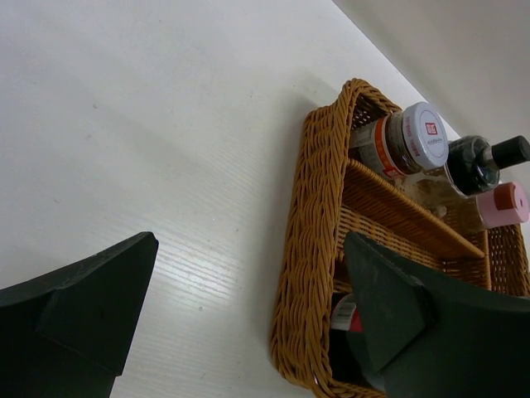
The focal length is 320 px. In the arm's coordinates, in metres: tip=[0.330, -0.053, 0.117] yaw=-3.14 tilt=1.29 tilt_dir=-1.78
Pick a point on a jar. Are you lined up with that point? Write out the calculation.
Jar: pixel (410, 141)
Where the gripper would land if it went straight down: (167, 267)
Error right in the picture ≈ 0.165 m
Error up in the picture ≈ 0.108 m
Picture right, in the arm's axes = (cos(yaw), sin(yaw)) = (cos(-3.14), sin(-3.14)) = (-1.000, -0.002)
Picture up, in the arm's axes = (-sin(yaw), cos(yaw)) = (0.002, -1.000)
Move = error right × picture right + error up × picture up = 0.165 × (-1.000, -0.002) + 0.108 × (0.002, -1.000) = (-0.165, -0.108) m
New position = tip + move = (0.330, -0.053) + (-0.165, -0.108) = (0.165, -0.161) m
Length of the move = √((-0.165)² + (-0.108)²) = 0.197 m
Lined up (within 0.02 m)? 0.197 ≥ 0.02, so no
